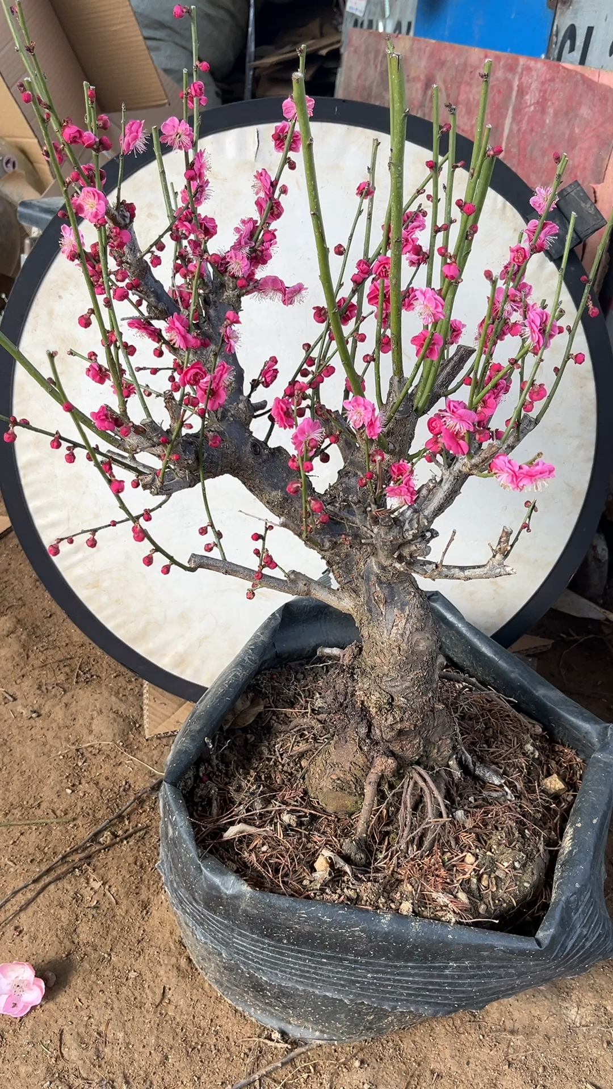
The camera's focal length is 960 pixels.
the depth at the bare twig at (275,583)?
[1] 73.3 cm [2] 35.1 cm
Answer:
1
Measure longest side of the pink plum blossom at (520,473).
[1] 3.7 cm [2] 6.1 cm
Answer:
1
What does the bare twig at (275,583) measure across?
[1] 1.0 cm [2] 2.1 cm
Answer:
1
How far does the pink plum blossom at (520,473) sit from the bare twig at (275,583)?
[1] 14.8 cm [2] 24.3 cm
Answer:
2
Give the depth of the pink plum blossom at (520,473) relative to the camera.
[1] 55.3 cm [2] 12.2 cm [3] 26.0 cm
Answer:
1
